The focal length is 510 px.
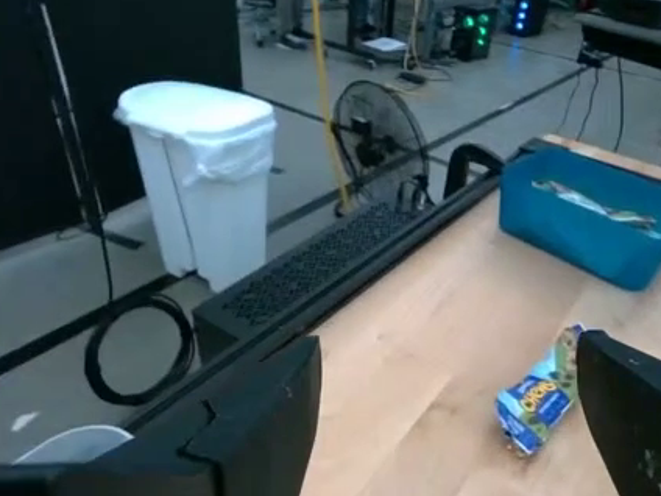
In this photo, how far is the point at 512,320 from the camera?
426 millimetres

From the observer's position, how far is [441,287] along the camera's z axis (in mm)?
463

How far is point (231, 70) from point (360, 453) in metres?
2.272

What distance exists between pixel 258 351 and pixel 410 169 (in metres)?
1.669

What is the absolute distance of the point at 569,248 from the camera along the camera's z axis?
1.608 feet

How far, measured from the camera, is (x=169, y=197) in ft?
5.408

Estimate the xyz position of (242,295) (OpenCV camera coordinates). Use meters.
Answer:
(-0.145, 0.081, 0.881)

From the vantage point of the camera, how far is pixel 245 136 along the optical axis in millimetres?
1477

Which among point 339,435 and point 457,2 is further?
point 457,2

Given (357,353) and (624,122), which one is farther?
(624,122)

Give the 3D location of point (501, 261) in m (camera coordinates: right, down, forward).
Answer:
(0.175, 0.014, 0.500)

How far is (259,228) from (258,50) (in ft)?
11.317

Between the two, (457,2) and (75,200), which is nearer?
(75,200)

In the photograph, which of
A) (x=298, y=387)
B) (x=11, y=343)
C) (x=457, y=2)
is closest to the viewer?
(x=298, y=387)

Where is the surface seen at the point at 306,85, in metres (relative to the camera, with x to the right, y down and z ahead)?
(-0.170, -1.237, 3.927)

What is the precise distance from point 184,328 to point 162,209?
1.508 feet

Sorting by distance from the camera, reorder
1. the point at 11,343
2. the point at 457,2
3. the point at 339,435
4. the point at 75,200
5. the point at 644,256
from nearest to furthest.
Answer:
1. the point at 339,435
2. the point at 644,256
3. the point at 11,343
4. the point at 75,200
5. the point at 457,2

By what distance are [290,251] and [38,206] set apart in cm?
138.2

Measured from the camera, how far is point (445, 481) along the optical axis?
29.9 centimetres

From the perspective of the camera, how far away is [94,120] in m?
1.986

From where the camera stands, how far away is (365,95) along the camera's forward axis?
199.6 cm

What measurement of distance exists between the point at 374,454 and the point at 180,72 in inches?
83.68

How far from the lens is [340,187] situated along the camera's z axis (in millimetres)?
2500
